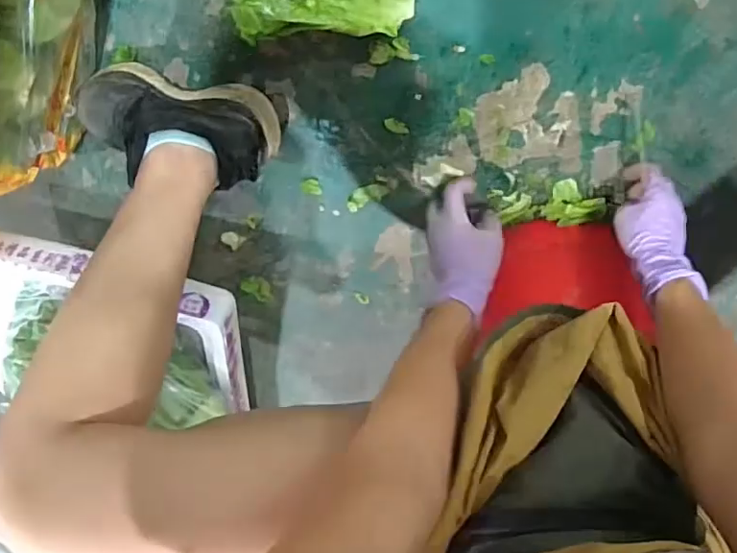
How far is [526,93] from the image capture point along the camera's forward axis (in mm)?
529

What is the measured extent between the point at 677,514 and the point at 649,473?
0.039 meters

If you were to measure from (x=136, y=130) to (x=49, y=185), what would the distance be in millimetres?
305

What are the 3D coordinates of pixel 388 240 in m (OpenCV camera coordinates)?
(0.024, -0.041, 0.686)

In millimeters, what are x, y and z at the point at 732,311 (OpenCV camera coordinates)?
(464, 55, 654)

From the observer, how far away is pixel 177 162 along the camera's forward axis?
0.511 m

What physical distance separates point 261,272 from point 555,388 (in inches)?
17.87

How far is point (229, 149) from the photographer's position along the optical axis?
1.740 ft

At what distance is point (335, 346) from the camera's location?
0.816m

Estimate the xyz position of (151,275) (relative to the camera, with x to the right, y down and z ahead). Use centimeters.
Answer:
(-17.0, 0.2, 43.8)

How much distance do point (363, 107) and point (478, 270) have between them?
0.653 feet

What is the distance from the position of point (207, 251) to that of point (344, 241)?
19.9 cm

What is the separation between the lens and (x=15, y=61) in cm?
40.3

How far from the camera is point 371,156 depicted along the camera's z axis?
24.04 inches

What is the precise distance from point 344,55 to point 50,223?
52.3 cm

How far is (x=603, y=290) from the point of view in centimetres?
54.9

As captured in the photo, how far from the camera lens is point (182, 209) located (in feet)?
1.603

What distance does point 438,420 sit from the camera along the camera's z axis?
401 mm
